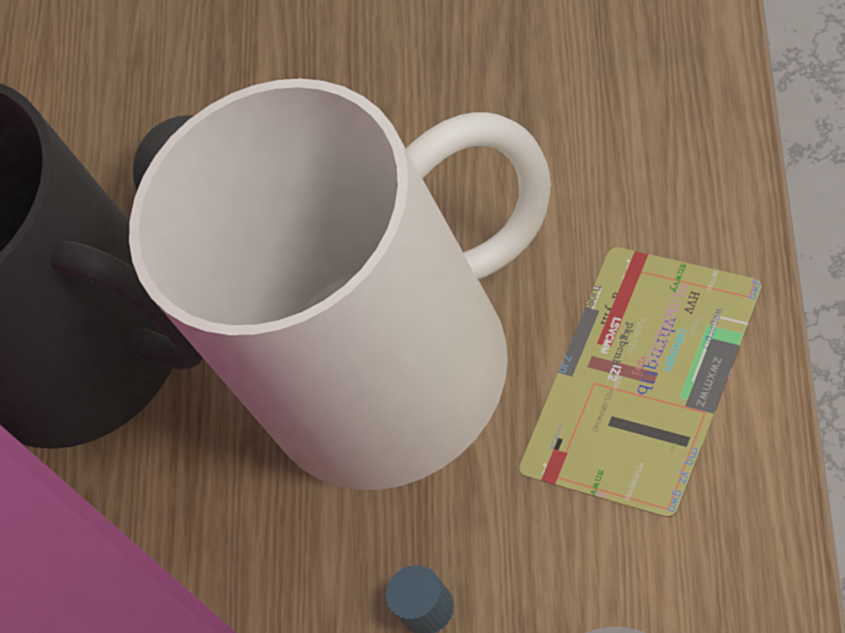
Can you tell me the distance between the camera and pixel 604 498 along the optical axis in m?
0.61

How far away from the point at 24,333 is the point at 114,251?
43mm

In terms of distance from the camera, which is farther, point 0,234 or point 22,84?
point 22,84

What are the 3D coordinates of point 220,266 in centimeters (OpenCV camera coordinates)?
(-6.5, -1.6, 62.5)

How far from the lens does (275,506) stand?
64.6cm

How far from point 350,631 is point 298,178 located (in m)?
0.14

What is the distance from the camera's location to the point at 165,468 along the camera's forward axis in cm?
66.5

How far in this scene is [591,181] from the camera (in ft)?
2.19

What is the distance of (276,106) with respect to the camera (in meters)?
0.59

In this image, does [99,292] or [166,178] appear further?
[99,292]

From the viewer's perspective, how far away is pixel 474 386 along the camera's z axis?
24.42 inches

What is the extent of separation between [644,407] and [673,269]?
50 millimetres

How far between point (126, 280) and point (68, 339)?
0.146ft

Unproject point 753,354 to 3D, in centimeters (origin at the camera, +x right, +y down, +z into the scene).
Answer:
(10.5, 1.2, 62.1)

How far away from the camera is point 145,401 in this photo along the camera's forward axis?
678 mm

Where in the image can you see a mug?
(296, 236)

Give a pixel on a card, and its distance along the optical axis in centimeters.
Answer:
(642,381), 62.7 centimeters

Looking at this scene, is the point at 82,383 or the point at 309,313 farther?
the point at 82,383

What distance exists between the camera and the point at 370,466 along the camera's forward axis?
0.62m
